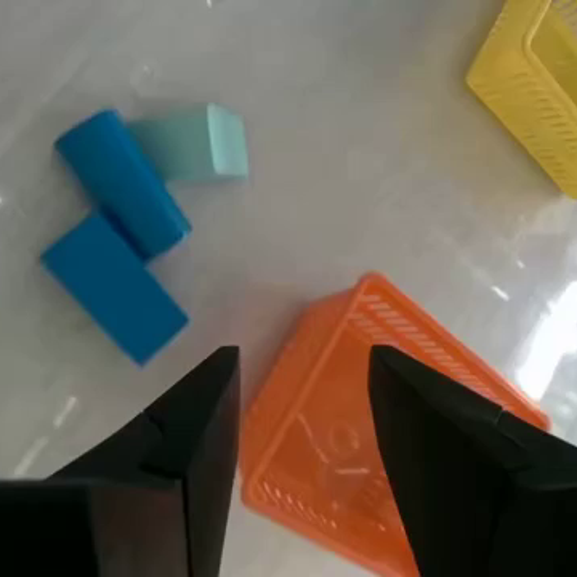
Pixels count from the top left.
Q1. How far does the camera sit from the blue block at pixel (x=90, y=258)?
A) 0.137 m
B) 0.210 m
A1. B

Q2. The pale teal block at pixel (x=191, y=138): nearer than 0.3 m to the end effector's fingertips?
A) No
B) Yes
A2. B

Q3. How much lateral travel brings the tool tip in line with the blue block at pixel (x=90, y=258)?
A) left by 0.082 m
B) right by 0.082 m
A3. A

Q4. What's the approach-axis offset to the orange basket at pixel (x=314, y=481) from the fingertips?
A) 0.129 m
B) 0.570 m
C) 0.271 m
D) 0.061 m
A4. A

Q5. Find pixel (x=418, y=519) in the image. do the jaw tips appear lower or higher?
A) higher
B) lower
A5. A

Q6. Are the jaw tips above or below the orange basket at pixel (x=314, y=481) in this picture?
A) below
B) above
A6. B

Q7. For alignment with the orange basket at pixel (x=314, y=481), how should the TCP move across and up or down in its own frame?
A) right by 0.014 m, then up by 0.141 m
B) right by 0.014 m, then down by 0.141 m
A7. B

